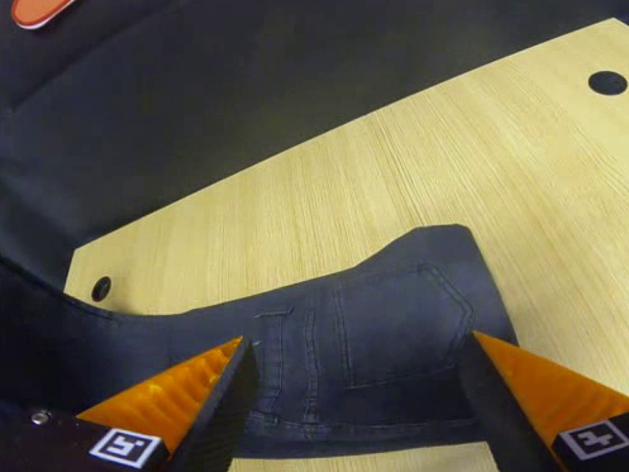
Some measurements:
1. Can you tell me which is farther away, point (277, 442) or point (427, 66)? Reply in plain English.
Point (427, 66) is the farther one.
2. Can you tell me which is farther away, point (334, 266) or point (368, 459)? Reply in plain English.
Point (334, 266) is the farther one.
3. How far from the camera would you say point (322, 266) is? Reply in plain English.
43.7cm or so.
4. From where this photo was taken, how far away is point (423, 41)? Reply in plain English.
42.4cm.
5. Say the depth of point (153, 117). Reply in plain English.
That's 46.9cm.
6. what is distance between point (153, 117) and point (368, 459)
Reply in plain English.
My estimate is 48.9cm.
